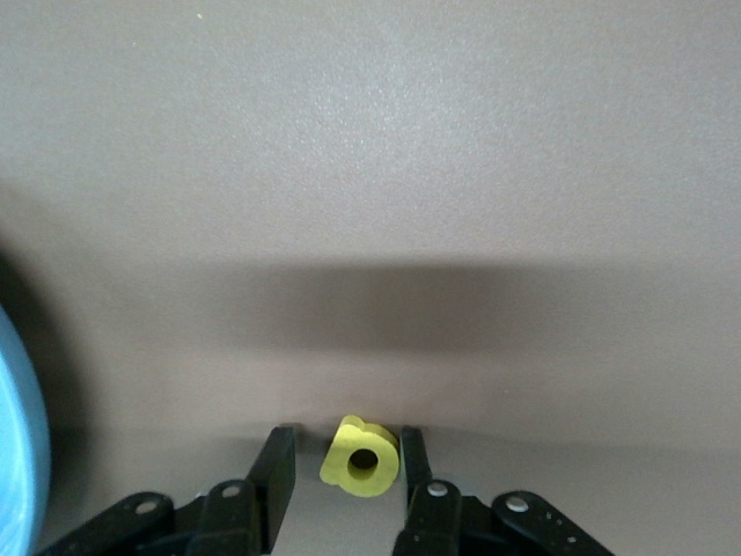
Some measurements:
the round blue shallow plate at (24, 428) left/right of gripper: left
